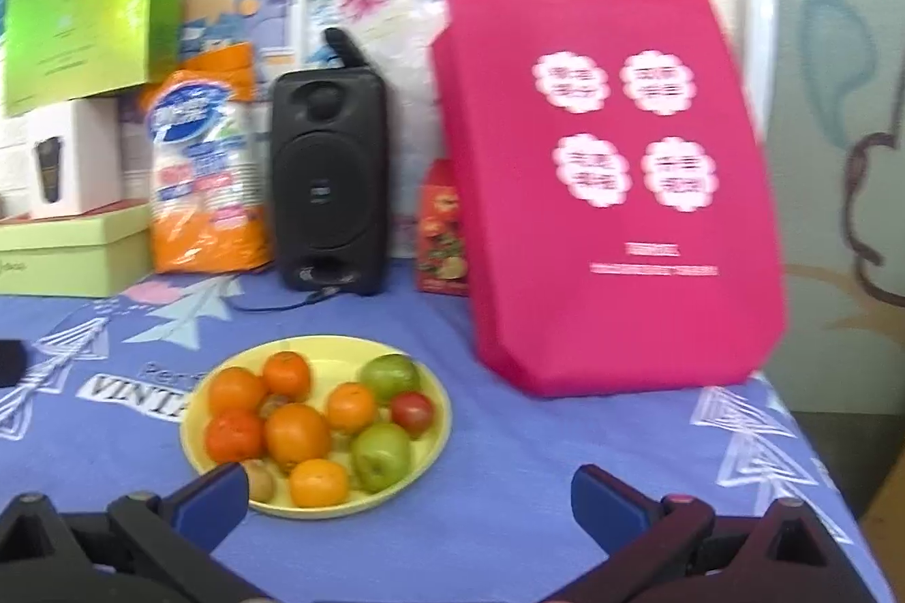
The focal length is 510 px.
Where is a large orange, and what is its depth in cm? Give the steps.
Position in the image: (298, 433)
Endpoints: (266, 446), (326, 422)
Span in the image = sqrt((326 - 266)^2 + (446 - 422)^2) = 65 px
True span ≈ 3.9 cm
Depth = focal length * true span / span in the image = 510 * 3.9 / 65 = 30.6 cm
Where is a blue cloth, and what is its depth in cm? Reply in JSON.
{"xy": [487, 529], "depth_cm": 27.1}
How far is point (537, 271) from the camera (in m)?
0.37
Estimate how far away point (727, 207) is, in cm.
38.5
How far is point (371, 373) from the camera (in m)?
0.36
